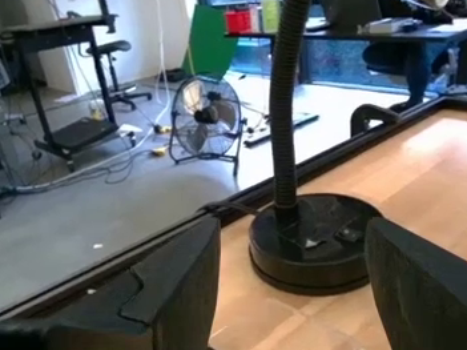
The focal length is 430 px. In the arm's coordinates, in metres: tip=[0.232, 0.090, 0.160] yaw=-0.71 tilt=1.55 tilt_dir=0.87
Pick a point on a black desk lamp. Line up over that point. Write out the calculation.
Black desk lamp: pixel (308, 232)
Where the gripper would land: below the picture
Offset right in the picture ≈ 0.025 m
Offset up in the picture ≈ 0.238 m
Picture right, in the arm's axes = (cos(yaw), sin(yaw)) = (cos(-0.71), sin(-0.71)) = (0.758, -0.652)
Picture up, in the arm's axes = (-sin(yaw), cos(yaw)) = (0.652, 0.758)
Move = offset right × picture right + offset up × picture up = 0.025 × (0.758, -0.652) + 0.238 × (0.652, 0.758) = (0.174, 0.164) m
Target = tip + move = (0.232, 0.090) + (0.174, 0.164) = (0.406, 0.254) m
Distance to move = √(0.174² + 0.164²) = 0.239 m
Lined up already (within 0.02 m)? 0.239 ≥ 0.02, so no
